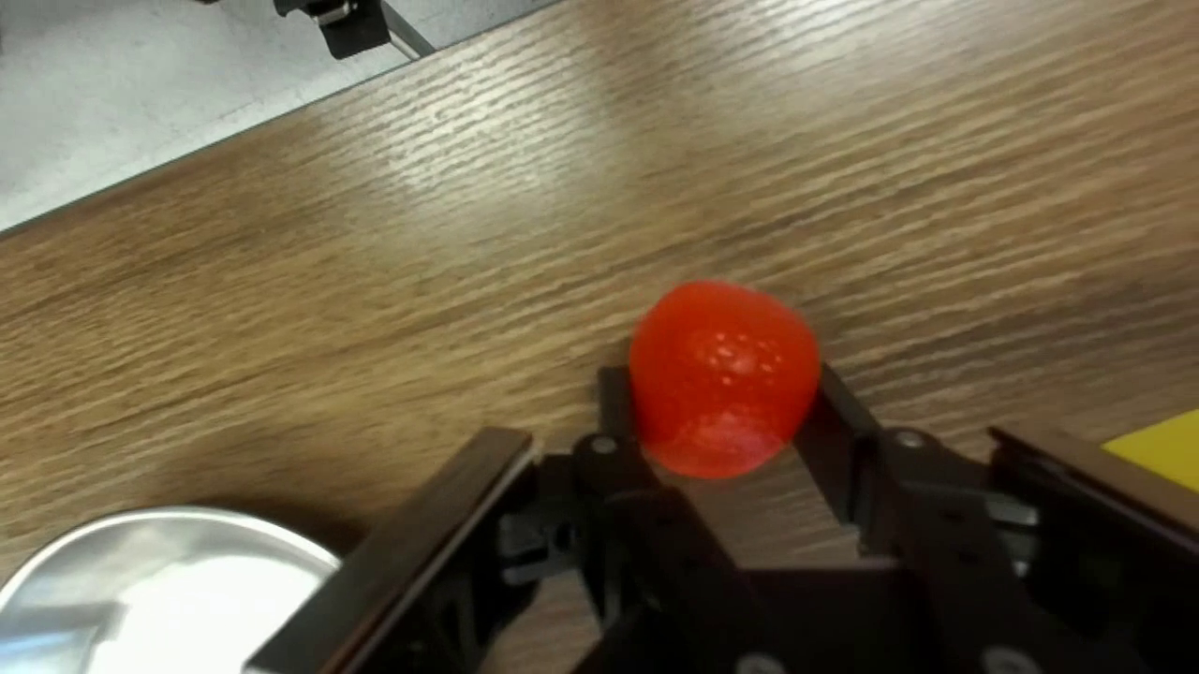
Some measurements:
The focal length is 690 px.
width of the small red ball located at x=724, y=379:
4.2 centimetres.
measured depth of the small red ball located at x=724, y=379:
14.4 centimetres.
